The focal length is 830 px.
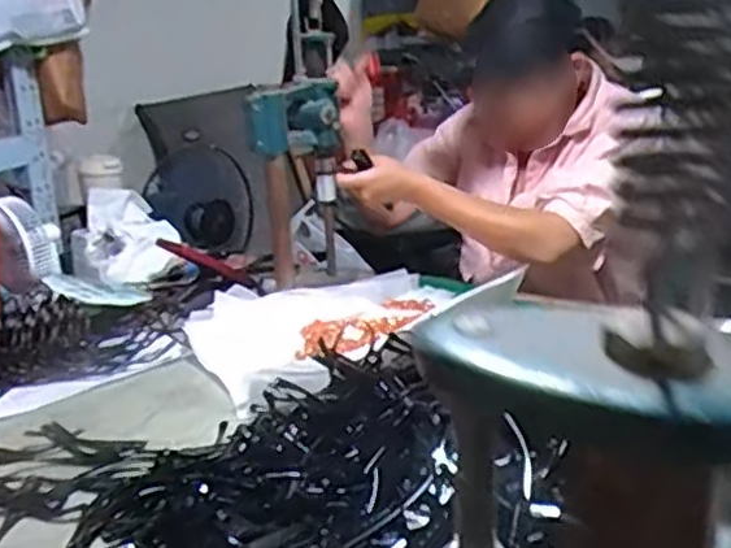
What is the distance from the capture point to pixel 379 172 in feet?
4.282

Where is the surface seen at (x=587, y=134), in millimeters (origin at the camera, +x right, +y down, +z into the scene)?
(370, -233, 1405)

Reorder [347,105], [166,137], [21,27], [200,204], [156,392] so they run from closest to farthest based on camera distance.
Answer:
[156,392] → [347,105] → [21,27] → [200,204] → [166,137]

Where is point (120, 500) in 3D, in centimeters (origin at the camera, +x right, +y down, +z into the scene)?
(-24.6, 22.7, 81.4)

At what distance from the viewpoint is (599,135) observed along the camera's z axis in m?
1.408

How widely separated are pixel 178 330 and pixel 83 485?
37.4cm

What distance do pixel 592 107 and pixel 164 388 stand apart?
84.3 cm

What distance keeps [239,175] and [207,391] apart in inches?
42.06

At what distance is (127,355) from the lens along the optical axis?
1.144m

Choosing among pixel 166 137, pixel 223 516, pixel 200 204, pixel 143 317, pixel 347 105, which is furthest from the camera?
pixel 166 137

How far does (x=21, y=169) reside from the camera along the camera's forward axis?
1.443 metres

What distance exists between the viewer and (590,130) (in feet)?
4.604

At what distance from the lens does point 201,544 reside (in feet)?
2.430

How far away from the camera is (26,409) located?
1060 mm

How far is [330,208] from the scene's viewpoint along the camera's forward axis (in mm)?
1330

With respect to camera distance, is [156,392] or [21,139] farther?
[21,139]

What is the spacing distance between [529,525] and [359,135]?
52.86 inches

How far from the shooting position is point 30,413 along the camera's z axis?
1049 mm

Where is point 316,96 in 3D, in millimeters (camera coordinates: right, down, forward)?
(-76, -271, 1260)

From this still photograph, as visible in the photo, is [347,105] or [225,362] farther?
[347,105]

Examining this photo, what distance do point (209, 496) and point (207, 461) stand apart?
0.046m

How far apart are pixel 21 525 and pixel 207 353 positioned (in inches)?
16.46
